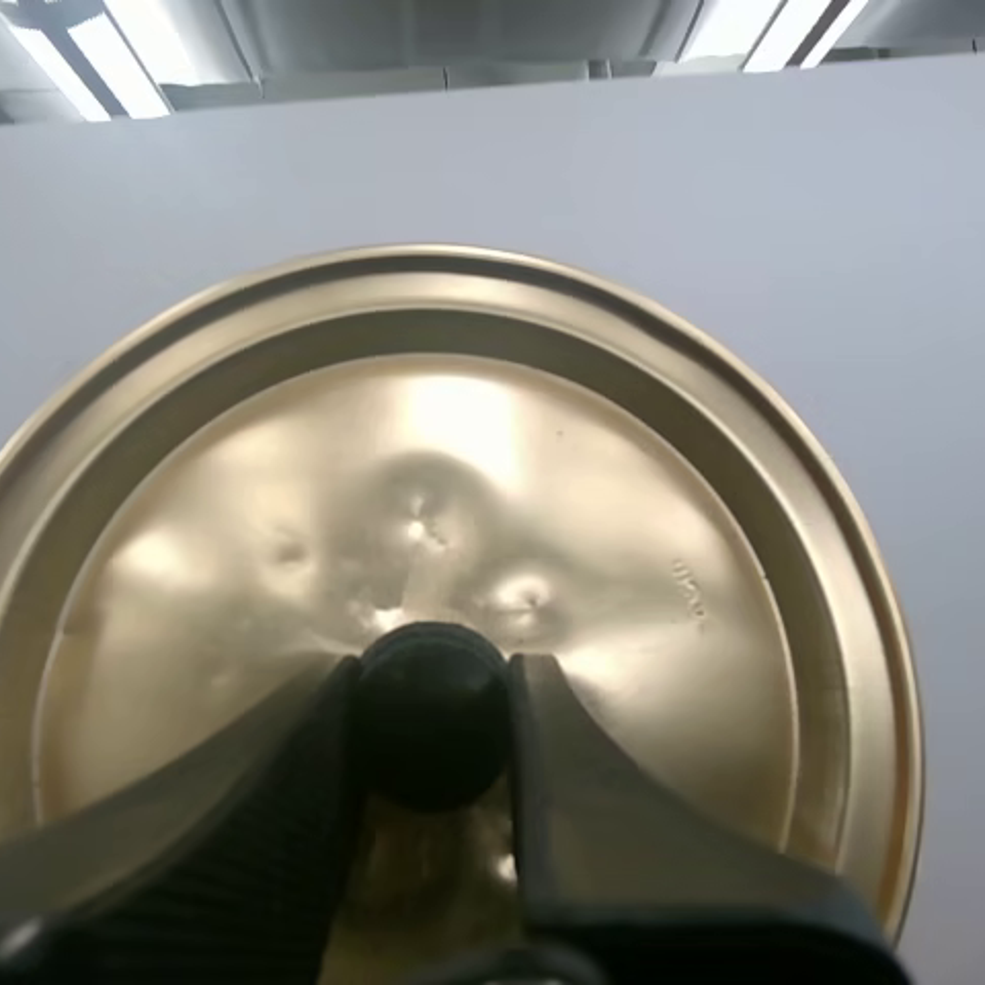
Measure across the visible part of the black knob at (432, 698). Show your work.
Actual span ≈ 2.9 cm
Endpoints: (432, 622), (432, 811)
Span in pixels = 811 - 622 = 189 px
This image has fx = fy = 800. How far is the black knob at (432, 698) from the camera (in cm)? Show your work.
Depth = focal length * actual span / span in pixels = 800 * 2.9 / 189 = 12.3 cm
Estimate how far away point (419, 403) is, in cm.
15.1
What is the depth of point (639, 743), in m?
0.139
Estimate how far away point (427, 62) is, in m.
2.653
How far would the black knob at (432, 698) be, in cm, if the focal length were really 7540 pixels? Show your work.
Depth = focal length * actual span / span in pixels = 7540 * 2.9 / 189 = 115.7 cm
